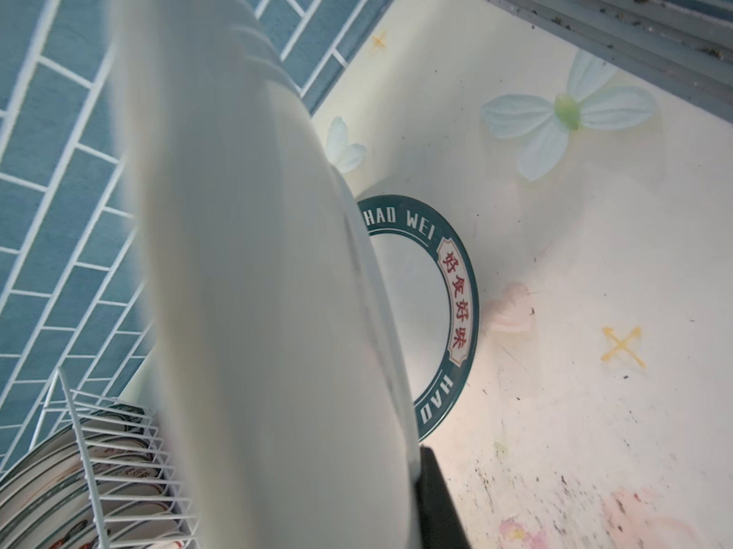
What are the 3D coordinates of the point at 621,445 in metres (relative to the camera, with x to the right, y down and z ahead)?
(0.142, 0.089, 0.155)

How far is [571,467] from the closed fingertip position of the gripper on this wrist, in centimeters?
14.5

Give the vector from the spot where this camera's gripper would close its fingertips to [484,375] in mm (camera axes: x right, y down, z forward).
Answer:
(76, 13, 118)

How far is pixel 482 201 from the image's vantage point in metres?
0.240

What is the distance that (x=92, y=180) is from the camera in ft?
1.300

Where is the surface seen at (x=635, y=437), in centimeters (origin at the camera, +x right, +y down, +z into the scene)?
(14.8, 8.4, 15.2)

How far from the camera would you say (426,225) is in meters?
0.248

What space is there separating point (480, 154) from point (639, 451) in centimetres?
21.5

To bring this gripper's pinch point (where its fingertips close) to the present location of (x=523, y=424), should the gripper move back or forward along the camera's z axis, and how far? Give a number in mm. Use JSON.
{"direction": "forward", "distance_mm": 96}

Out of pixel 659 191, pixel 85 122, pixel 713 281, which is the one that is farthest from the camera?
pixel 85 122

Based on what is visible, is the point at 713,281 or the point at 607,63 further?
the point at 607,63

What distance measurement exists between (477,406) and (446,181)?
17.2 cm

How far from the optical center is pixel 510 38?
0.846ft

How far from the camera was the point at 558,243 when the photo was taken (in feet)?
0.651

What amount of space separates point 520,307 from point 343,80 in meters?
0.330

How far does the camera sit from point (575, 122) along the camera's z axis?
0.209 m

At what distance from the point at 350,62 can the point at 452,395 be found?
14.76 inches

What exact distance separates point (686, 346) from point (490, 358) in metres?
0.106

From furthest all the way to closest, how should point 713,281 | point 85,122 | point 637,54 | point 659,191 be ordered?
point 85,122, point 637,54, point 659,191, point 713,281

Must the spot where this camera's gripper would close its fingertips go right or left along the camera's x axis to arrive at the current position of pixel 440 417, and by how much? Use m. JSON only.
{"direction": "right", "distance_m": 0.041}

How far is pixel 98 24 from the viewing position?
1.040 feet

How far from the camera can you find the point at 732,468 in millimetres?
127

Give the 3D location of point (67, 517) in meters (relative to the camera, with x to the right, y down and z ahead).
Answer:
(-0.279, 0.214, 0.313)

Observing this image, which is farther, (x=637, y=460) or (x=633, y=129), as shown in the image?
(x=633, y=129)

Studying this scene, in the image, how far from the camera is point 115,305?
0.519 metres

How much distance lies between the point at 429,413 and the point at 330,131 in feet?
1.034

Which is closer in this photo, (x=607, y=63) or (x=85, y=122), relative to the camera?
(x=607, y=63)
